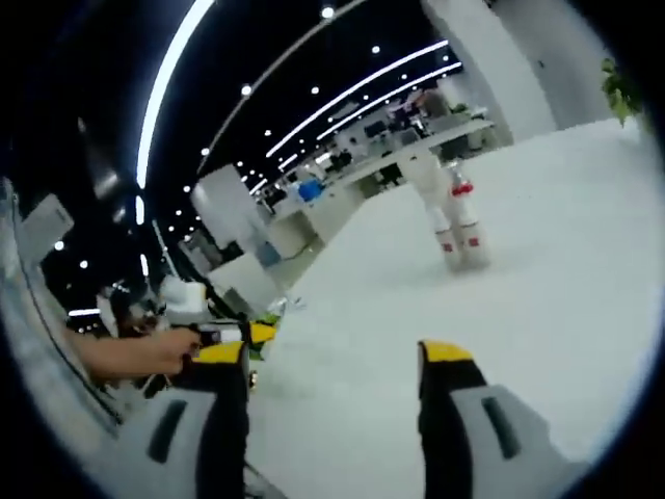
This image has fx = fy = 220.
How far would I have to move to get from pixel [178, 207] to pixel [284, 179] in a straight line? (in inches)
Approximately 113.9 in
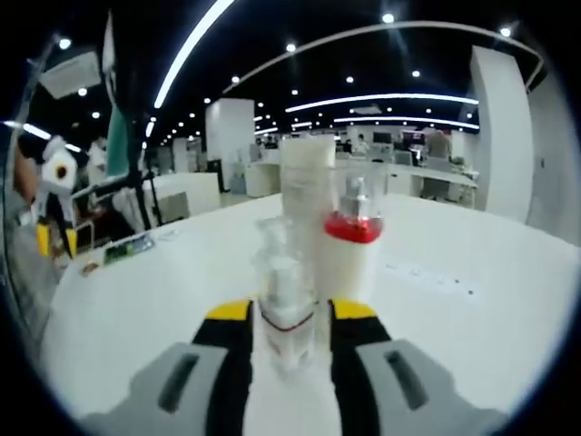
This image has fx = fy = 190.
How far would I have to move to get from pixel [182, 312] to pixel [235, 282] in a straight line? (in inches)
Approximately 3.5 in
